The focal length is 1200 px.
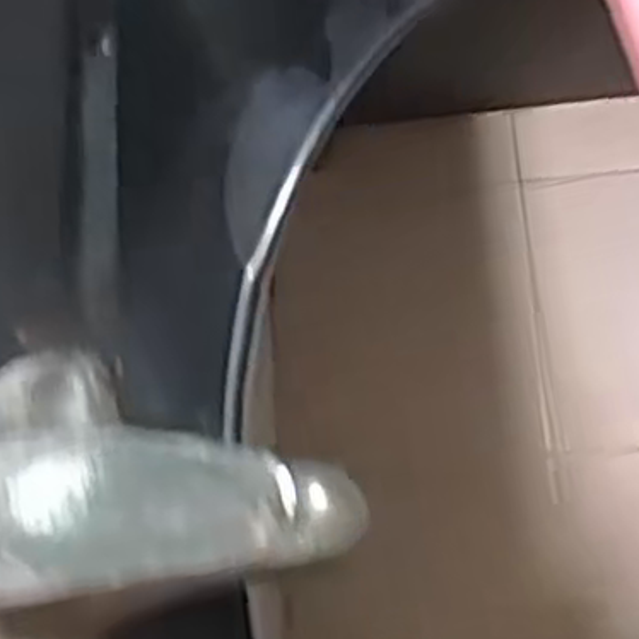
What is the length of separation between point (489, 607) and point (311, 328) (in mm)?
320

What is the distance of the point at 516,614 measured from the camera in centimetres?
116.8

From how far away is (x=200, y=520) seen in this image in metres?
0.327

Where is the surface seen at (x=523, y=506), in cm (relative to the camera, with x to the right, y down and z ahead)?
(20.0, 18.2, 118.6)

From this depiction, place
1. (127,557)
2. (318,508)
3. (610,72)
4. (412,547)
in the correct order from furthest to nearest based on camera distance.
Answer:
(610,72)
(412,547)
(318,508)
(127,557)

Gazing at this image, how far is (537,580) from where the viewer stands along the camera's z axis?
46.24 inches

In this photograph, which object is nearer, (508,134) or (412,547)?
(412,547)

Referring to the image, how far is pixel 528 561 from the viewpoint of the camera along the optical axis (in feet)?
3.860

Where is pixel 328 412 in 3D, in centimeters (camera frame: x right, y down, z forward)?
(1.0, 9.0, 120.4)

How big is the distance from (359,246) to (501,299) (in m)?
0.159

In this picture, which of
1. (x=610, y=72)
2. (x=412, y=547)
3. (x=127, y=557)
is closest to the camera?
(x=127, y=557)

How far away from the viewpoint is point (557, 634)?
1.161 meters

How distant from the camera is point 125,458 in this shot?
334mm

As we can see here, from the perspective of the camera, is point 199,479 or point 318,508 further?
point 318,508

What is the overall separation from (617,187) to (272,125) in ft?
2.815

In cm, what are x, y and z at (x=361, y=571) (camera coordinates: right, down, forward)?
(4.1, 23.4, 116.3)

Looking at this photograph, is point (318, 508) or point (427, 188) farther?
point (427, 188)

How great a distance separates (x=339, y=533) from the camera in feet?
1.193

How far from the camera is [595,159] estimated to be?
128.4cm

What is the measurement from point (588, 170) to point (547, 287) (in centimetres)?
14.3

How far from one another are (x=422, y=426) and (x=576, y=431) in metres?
0.154

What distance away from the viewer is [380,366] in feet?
4.024

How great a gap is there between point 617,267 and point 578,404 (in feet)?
0.508
